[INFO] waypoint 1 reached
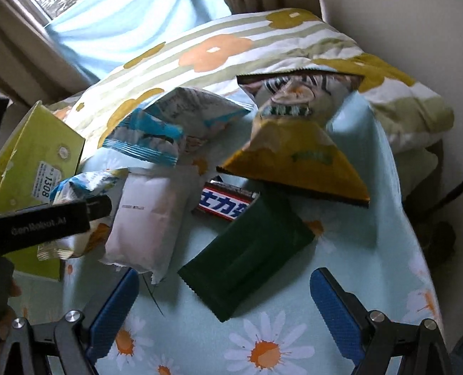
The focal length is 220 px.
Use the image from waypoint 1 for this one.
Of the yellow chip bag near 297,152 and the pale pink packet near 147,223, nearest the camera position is the yellow chip bag.
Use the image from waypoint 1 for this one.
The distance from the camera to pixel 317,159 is 136 millimeters.
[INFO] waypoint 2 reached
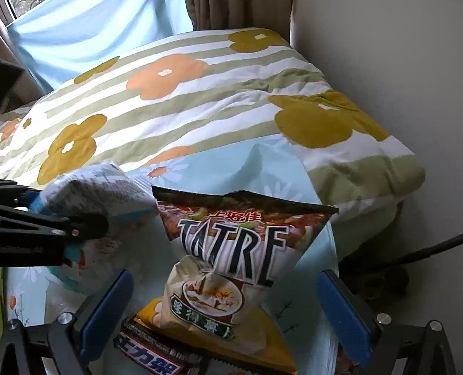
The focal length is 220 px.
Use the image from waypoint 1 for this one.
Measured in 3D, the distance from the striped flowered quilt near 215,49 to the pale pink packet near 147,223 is 792 millimeters.
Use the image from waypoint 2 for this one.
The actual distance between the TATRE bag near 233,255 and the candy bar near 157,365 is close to 108 millimeters.
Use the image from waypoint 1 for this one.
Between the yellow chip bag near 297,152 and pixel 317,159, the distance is 14 millimeters.
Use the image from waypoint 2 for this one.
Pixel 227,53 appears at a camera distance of 701 millimeters.
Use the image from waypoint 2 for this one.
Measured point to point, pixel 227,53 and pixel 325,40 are 409 millimeters apart.
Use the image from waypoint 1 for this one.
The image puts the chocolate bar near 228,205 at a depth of 170 millimeters.
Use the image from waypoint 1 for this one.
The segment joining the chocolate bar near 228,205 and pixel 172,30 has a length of 1445 millimeters.
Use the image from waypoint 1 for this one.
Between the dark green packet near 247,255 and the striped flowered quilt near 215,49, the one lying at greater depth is the striped flowered quilt.
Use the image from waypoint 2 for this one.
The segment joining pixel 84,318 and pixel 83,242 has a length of 86 millimeters.
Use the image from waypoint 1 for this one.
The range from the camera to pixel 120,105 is 756 millimeters.
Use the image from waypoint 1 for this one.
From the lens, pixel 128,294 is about 90 millimeters away.
